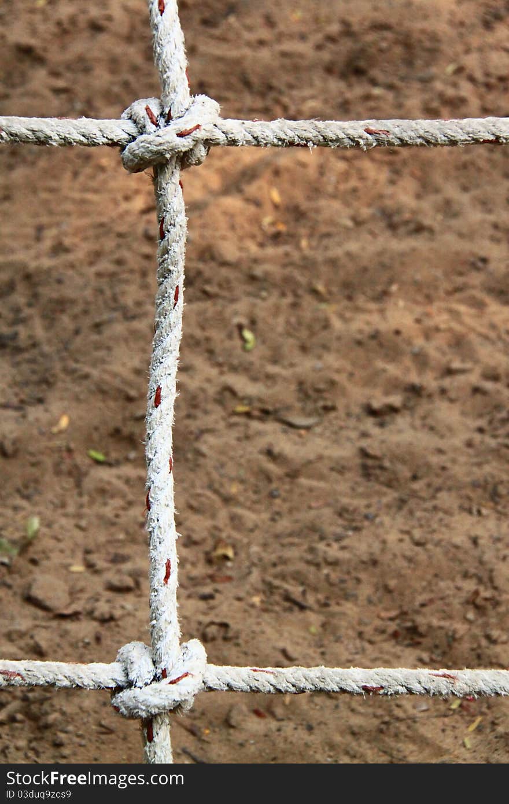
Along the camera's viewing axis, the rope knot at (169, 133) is 75cm out.
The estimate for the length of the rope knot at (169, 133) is 6cm.
